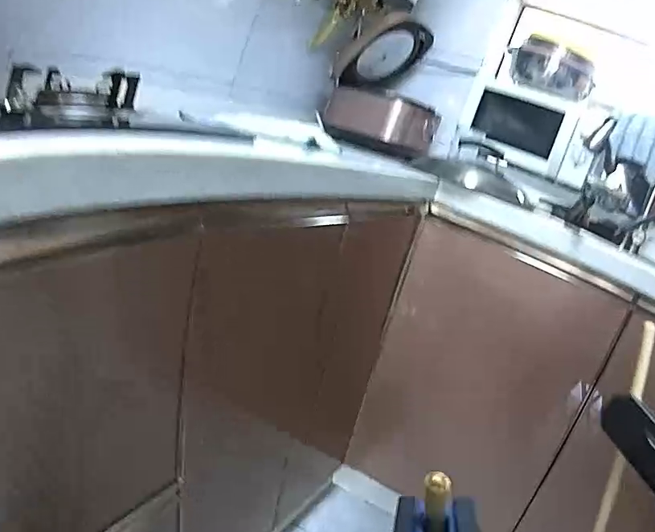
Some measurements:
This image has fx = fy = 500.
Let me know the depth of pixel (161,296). Around 17.4 inches
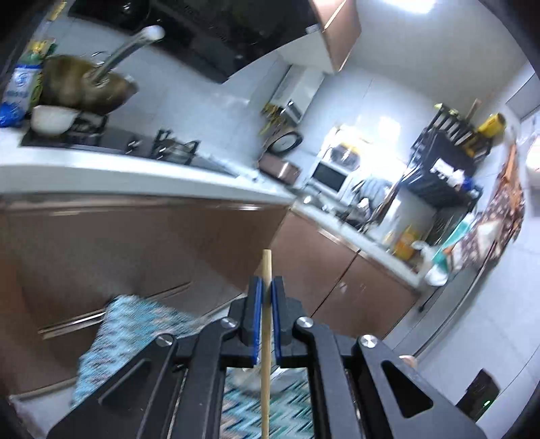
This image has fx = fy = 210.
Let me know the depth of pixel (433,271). Around 26.2 inches
